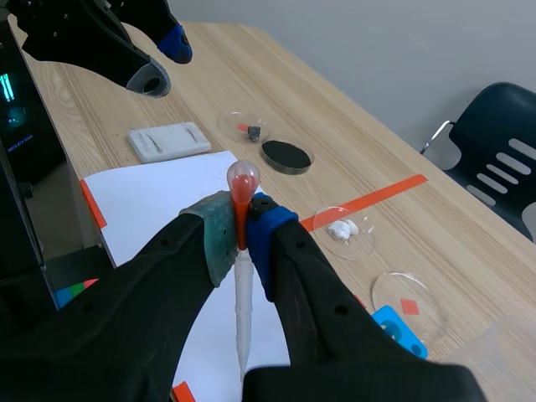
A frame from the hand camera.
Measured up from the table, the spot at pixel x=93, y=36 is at 21.0 centimeters.
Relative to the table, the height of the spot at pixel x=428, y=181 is 0.0 centimeters.
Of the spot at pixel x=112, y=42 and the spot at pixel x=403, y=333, the spot at pixel x=112, y=42 is higher.
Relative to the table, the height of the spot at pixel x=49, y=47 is 19.7 centimeters.
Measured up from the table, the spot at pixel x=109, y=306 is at 24.6 centimeters.
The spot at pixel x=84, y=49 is 20.1 centimeters above the table.
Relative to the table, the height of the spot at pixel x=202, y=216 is 23.3 centimeters.
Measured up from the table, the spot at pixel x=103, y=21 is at 21.8 centimeters.
